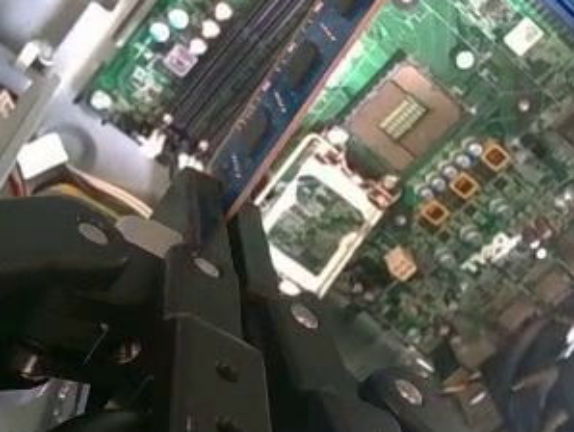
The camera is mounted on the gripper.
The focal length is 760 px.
Operator: How far back from the lens is the spot at pixel [407, 382]?
Robot: ~119 millimetres
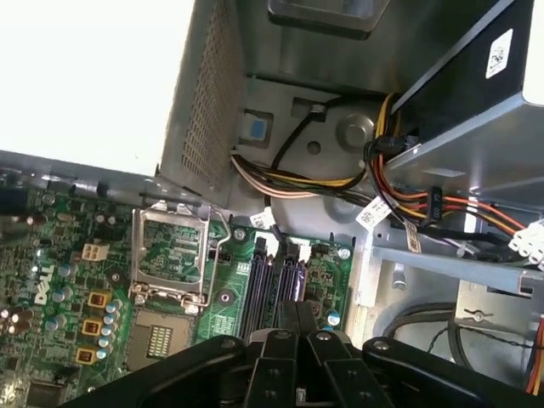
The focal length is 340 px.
Operator: How far back from the lens is the spot at pixel [250, 307]?
Robot: ~219 millimetres
